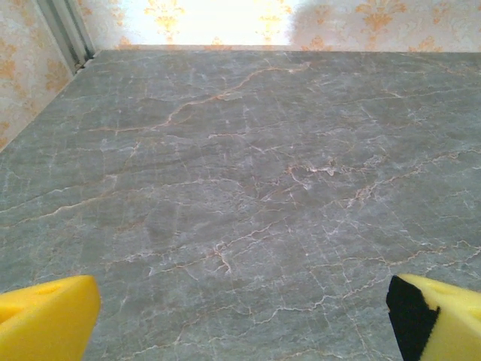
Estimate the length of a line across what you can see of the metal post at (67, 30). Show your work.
Real size ≈ 4.4 cm
Opposite edges: (54, 37), (82, 23)
Size in pixels = √((82 - 54)² + (37 - 23)²) = 31 px
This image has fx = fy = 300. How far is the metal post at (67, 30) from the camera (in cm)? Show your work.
Distance from the camera = focal length · real size / size in pixels = 300 · 4.4 / 31 = 42.6 cm
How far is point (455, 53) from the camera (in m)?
0.355
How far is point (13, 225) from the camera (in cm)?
21.6
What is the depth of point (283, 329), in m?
0.158
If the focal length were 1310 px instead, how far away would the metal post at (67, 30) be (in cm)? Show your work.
Distance from the camera = focal length · real size / size in pixels = 1310 · 4.4 / 31 = 185.9 cm
